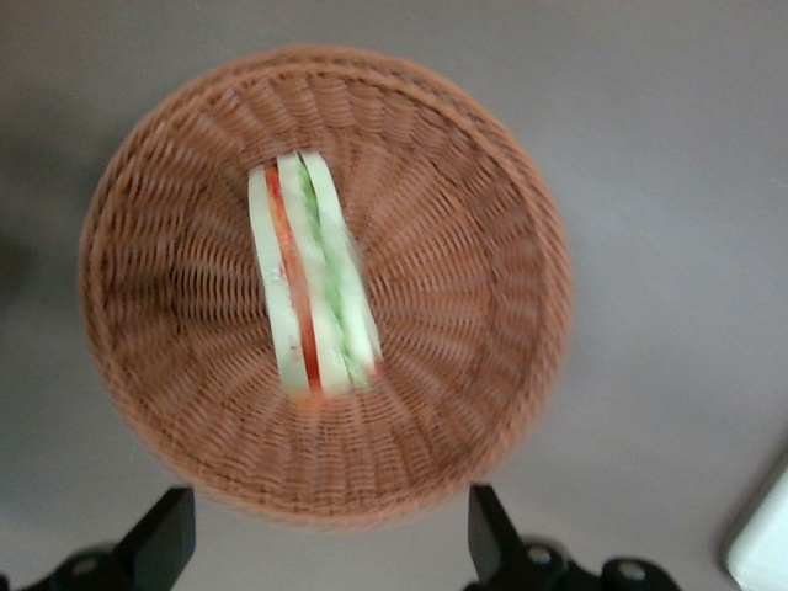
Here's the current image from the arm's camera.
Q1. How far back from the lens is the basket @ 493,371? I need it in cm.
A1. 31.4 centimetres

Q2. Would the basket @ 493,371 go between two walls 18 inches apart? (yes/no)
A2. Yes

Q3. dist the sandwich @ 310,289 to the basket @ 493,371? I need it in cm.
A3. 14.6 centimetres

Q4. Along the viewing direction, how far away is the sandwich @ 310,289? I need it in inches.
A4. 8.9 inches

